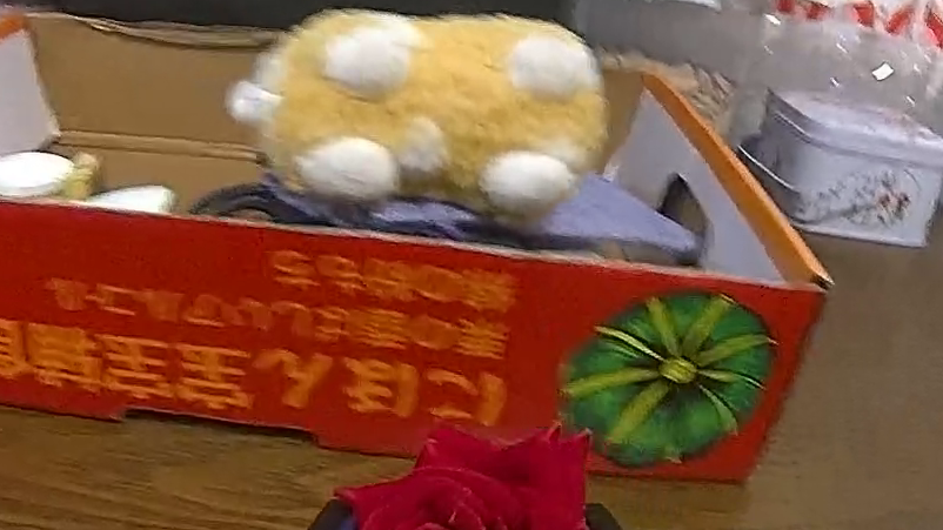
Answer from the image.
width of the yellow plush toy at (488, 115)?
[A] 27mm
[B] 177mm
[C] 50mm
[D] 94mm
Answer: [C] 50mm
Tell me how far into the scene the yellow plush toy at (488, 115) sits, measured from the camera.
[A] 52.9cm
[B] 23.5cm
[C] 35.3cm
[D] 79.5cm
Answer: [B] 23.5cm
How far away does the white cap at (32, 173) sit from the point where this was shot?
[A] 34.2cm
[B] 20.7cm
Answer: [A] 34.2cm
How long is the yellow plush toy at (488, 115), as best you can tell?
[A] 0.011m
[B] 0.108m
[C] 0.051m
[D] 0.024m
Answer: [B] 0.108m
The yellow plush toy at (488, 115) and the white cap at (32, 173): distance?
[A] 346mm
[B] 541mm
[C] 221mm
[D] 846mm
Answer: [C] 221mm
